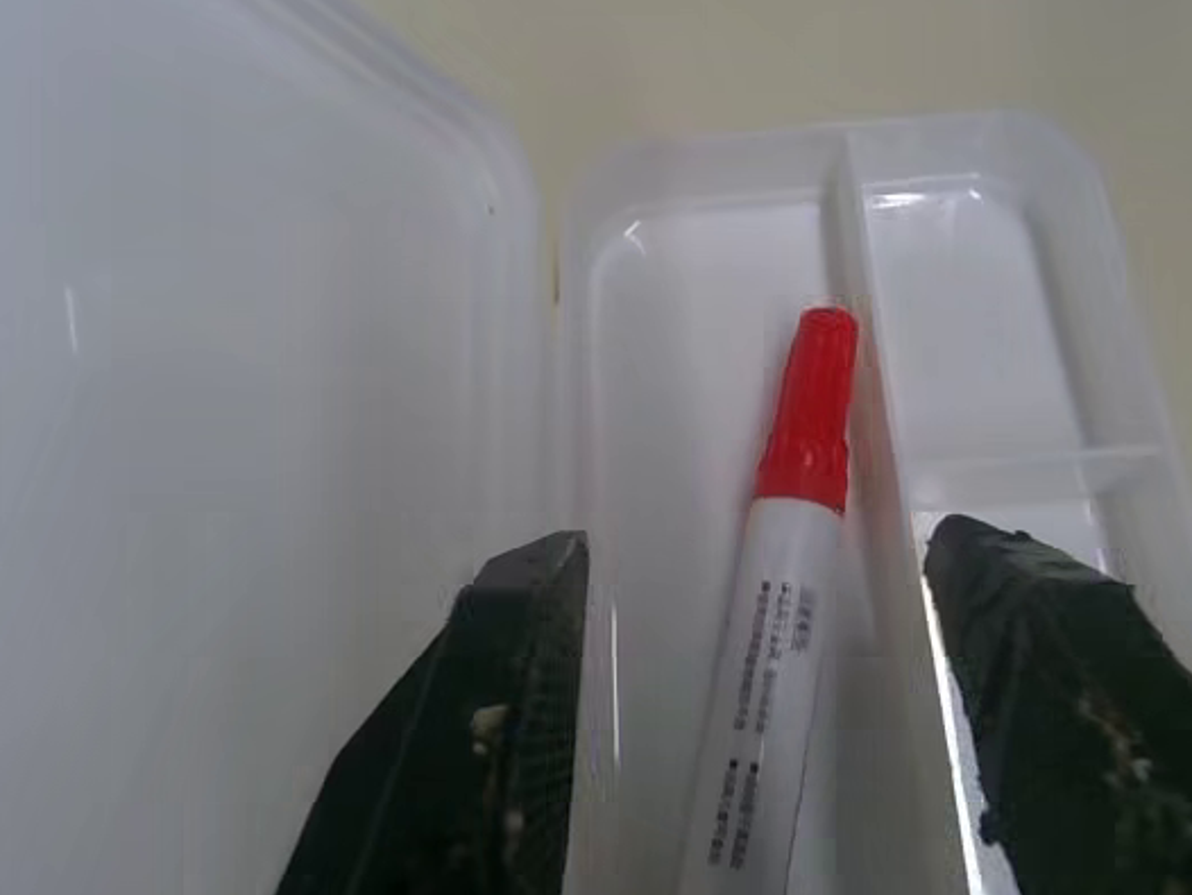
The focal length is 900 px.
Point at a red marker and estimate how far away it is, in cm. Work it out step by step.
Pixel: (753, 742)
Edge pixels: (719, 659), (817, 675)
Span in the image = sqrt((817 - 719)**2 + (675 - 659)**2) = 99 px
True span ~ 1.5 cm
Distance = focal length * true span / span in the image = 900 * 1.5 / 99 = 13.6 cm
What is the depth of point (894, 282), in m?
0.167
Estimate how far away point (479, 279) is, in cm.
17.1
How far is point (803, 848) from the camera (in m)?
0.133
